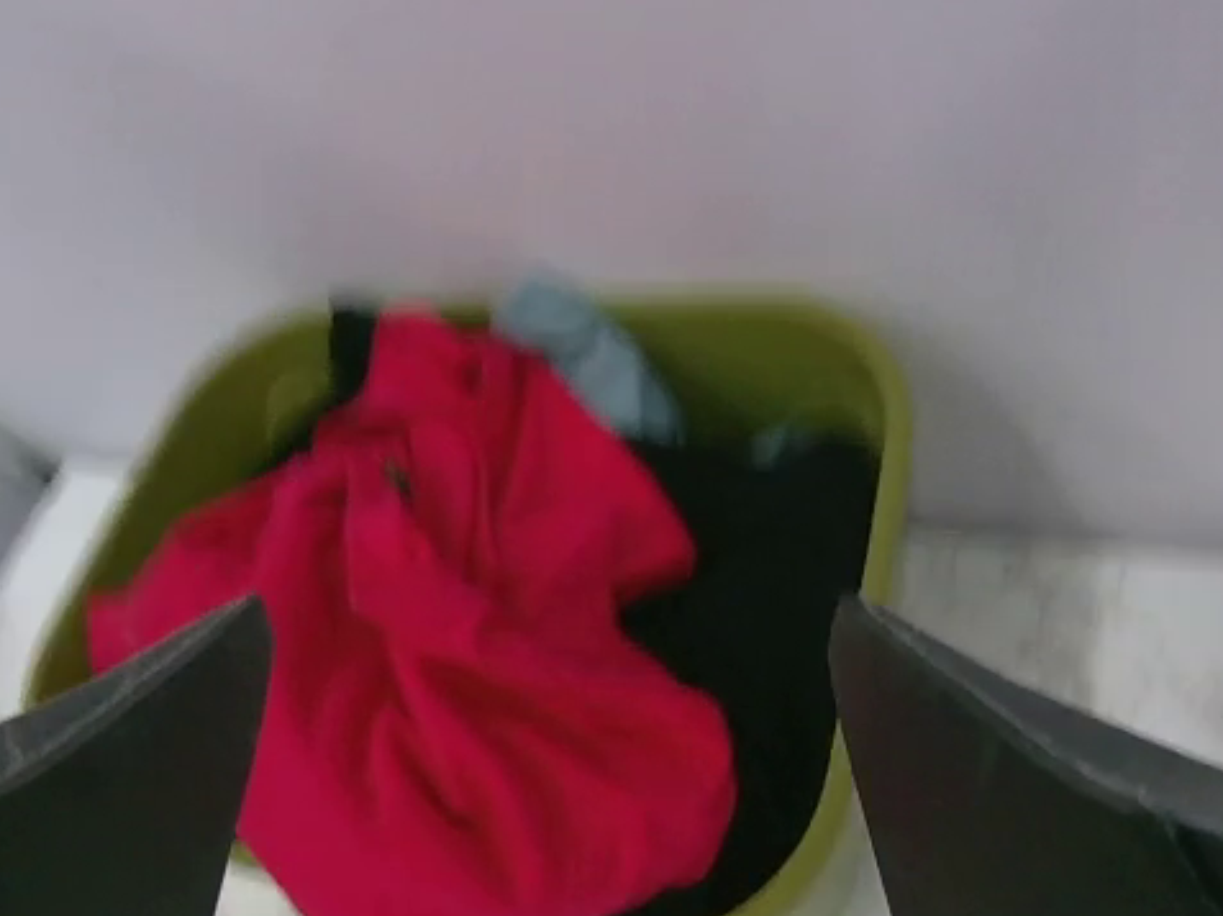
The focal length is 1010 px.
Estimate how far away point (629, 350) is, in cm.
43.8
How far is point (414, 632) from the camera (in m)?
0.320
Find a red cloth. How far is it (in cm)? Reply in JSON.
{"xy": [488, 776], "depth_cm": 29.6}
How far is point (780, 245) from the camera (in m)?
0.391
